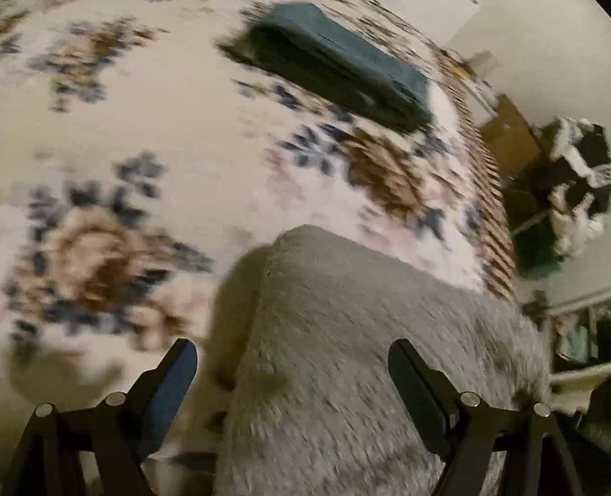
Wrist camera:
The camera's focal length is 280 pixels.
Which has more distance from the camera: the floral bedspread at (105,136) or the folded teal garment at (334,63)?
the folded teal garment
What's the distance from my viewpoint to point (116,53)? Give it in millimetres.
~289 mm
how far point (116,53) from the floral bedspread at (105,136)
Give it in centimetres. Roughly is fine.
~19 cm
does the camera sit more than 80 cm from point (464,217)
nope
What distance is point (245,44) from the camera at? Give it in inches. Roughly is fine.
~14 in
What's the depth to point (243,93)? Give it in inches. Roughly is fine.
~14 in
